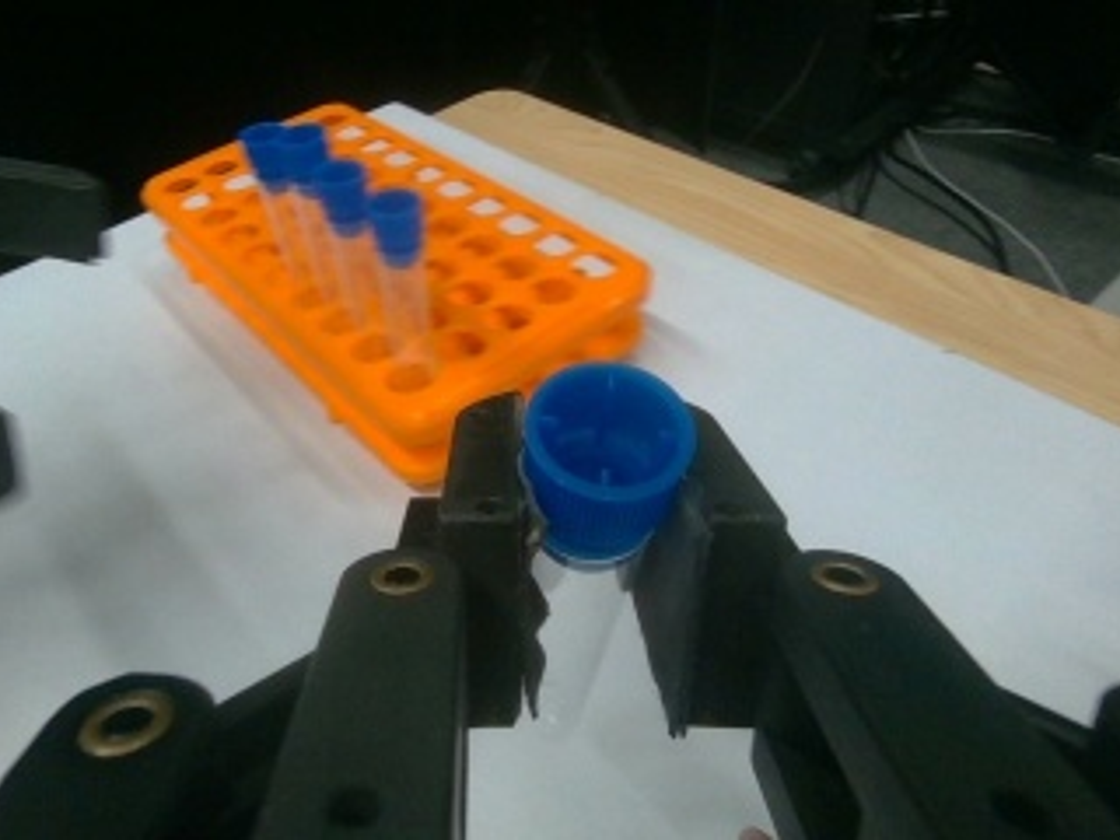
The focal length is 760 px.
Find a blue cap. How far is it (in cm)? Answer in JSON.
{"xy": [610, 428], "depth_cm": 8.5}
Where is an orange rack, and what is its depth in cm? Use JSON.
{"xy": [537, 288], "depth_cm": 29.7}
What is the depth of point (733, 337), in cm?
33.5
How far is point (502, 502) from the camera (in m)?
0.078
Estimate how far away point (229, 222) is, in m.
0.350
